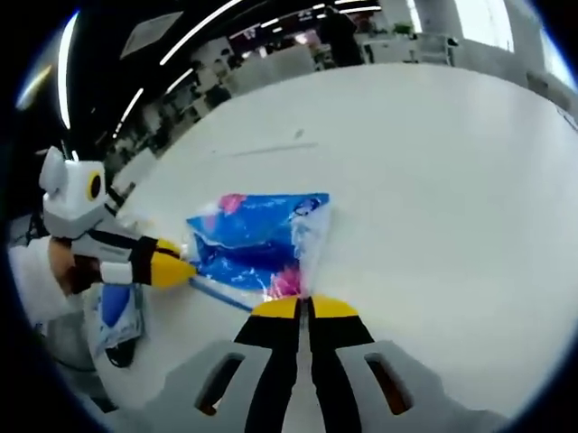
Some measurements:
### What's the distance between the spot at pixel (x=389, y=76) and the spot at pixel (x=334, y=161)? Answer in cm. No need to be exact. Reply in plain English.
A straight line from the spot at pixel (x=389, y=76) to the spot at pixel (x=334, y=161) would be 41 centimeters long.

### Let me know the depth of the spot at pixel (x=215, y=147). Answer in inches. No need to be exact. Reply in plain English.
The distance between the lens and the spot at pixel (x=215, y=147) is 15 inches.

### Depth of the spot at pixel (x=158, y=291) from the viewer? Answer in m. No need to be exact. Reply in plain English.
The depth of the spot at pixel (x=158, y=291) is 0.17 meters.

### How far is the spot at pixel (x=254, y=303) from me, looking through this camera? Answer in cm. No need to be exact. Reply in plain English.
The distance from the camera to the spot at pixel (x=254, y=303) is 13 centimeters.

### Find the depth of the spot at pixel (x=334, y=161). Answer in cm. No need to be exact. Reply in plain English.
In camera coordinates, the spot at pixel (x=334, y=161) has a depth of 21 centimeters.

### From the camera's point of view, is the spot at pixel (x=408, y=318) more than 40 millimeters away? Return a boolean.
true

